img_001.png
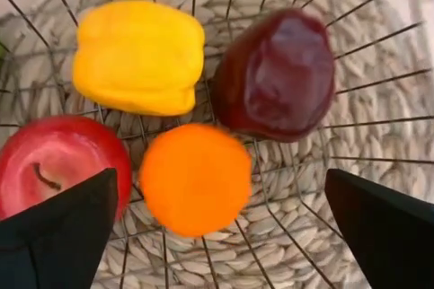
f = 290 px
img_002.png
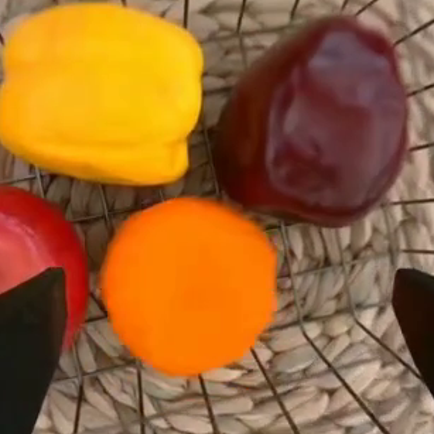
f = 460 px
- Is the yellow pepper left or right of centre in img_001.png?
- Left.
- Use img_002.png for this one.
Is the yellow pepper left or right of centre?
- Left.
